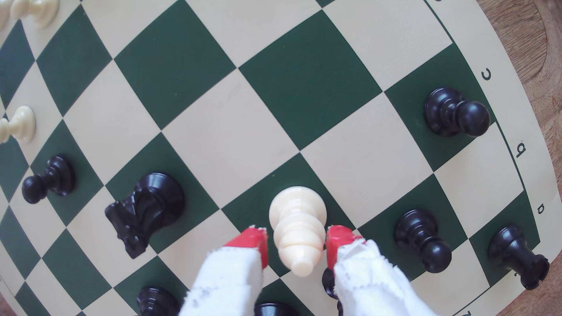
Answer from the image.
Q1. Work out how far the cream bishop at (x=296, y=230) is from the spot at pixel (x=392, y=73). Tell me briefly.
A1. About 2.6 in, straight-line.

Q2. Depth reading at the cream bishop at (x=296, y=230)? Answer in a sentence.
A2. That's 4.2 in.

Q3. Along the viewing direction, how far away is the spot at pixel (x=121, y=261)? Answer in a sentence.
A3. The spot at pixel (x=121, y=261) sits about 5.6 in away.

Q4. Give me the direct distance from the spot at pixel (x=269, y=82) to the spot at pixel (x=377, y=114). Tell me briefly.
A4. Close to 1.6 in.

Q5. How much distance separates the camera from the spot at pixel (x=324, y=119)? Answer in a sentence.
A5. The depth is 5.1 in.

Q6. How far does the spot at pixel (x=377, y=114) lie from the point of view of this shot? Tell me briefly.
A6. 5.0 in.

Q7. Please tell me the depth of the spot at pixel (x=279, y=163) as seen from the camera. Tell me briefly.
A7. Estimated at 5.2 in.

Q8. Let me know the depth of the spot at pixel (x=392, y=73). Answer in a sentence.
A8. The camera is 4.9 in from the spot at pixel (x=392, y=73).

